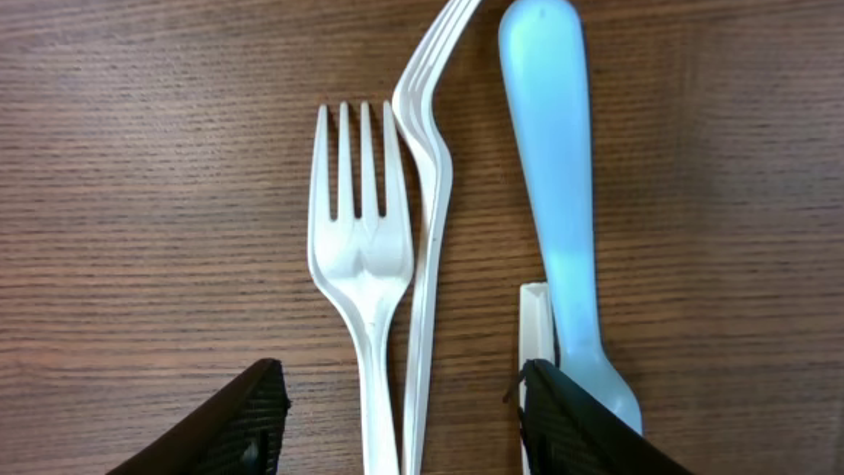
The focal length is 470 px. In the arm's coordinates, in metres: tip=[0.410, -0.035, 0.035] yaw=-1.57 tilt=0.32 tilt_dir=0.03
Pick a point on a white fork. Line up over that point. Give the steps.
White fork: pixel (365, 259)
Going straight down, the gripper lands at: (405, 308)
Gap right in the image ≈ -0.010 m
Gap up in the image ≈ 0.018 m
Image right, in the arm's axes = (cos(yaw), sin(yaw)) = (cos(-1.57), sin(-1.57)) = (0.001, -1.000)
Image up, in the arm's axes = (-sin(yaw), cos(yaw)) = (1.000, 0.001)
Move = gap right × image right + gap up × image up = -0.010 × (0.001, -1.000) + 0.018 × (1.000, 0.001) = (0.018, 0.010) m
Goal = tip + move = (0.410, -0.035) + (0.018, 0.010) = (0.428, -0.025) m
Length of the move = √(0.018² + 0.010²) = 0.021 m
Lined up to begin with (within 0.02 m)? 0.021 ≥ 0.02, so no
